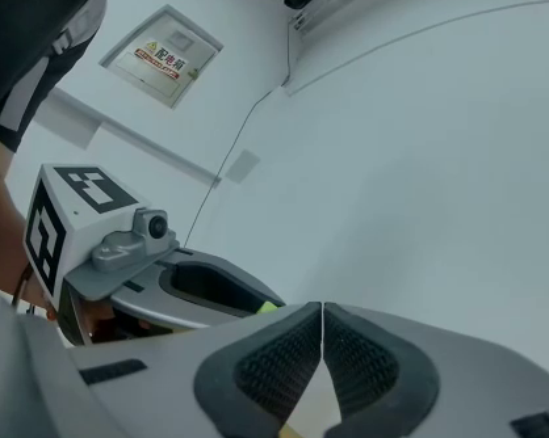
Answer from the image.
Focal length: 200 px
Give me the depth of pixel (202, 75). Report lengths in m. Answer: Roughly 0.951 meters
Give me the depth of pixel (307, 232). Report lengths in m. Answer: Roughly 0.572 meters
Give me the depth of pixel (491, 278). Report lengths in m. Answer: Roughly 0.198 meters
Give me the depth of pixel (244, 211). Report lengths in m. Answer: Roughly 0.933 meters
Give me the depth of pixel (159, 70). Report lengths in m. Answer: Roughly 0.846 meters
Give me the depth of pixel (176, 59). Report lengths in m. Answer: Roughly 0.882 meters
